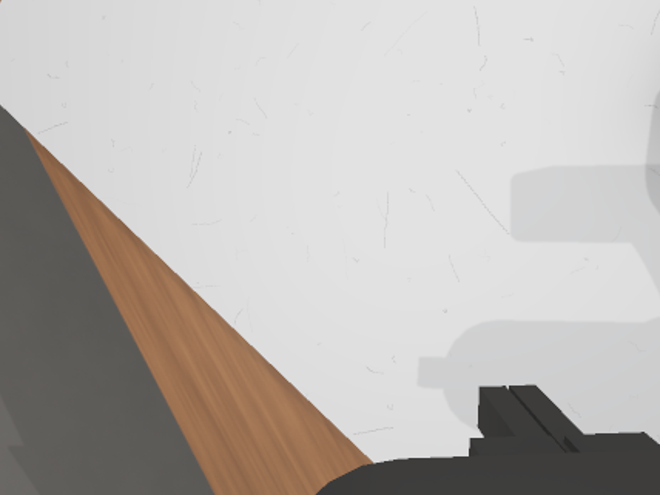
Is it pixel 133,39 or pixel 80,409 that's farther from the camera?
pixel 80,409
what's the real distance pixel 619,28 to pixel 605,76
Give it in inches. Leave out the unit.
0.7
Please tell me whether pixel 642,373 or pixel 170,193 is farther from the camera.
pixel 170,193
